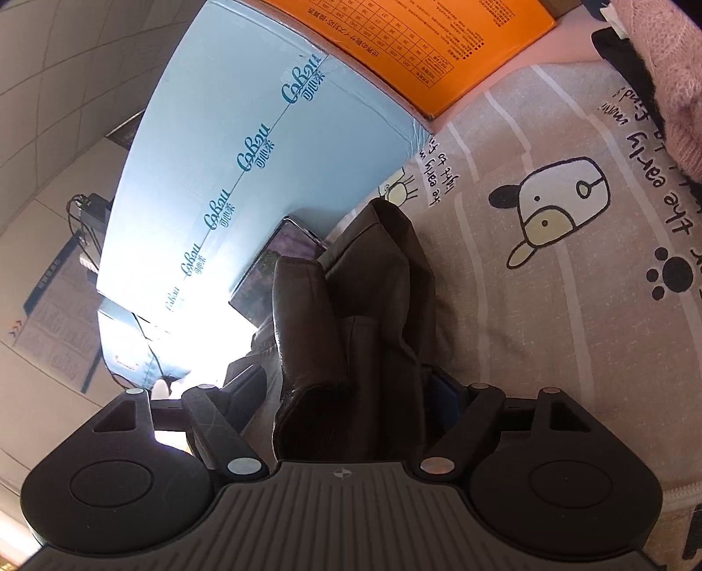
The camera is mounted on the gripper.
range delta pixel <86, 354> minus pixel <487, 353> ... 63.5 inches
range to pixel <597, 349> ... 3.4 inches
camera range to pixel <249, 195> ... 12.9 inches
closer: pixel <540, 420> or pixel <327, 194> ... Pixel <540, 420>
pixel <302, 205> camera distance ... 13.2 inches
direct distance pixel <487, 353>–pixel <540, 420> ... 2.6 inches
